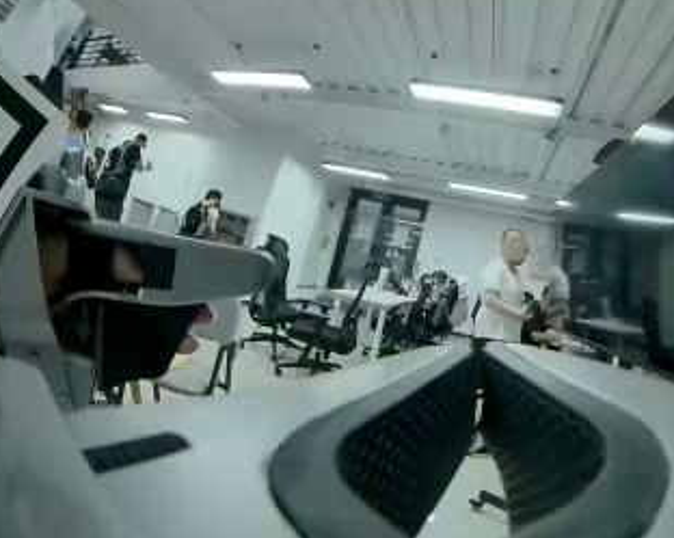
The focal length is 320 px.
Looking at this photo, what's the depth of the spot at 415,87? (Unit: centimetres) 219.8 cm
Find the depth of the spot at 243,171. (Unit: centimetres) 529.6 cm
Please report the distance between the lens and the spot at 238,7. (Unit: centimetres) 246.8 cm
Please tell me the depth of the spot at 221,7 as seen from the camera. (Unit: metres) 2.548 m
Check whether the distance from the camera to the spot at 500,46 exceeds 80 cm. Yep
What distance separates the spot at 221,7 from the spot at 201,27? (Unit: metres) 0.511 m
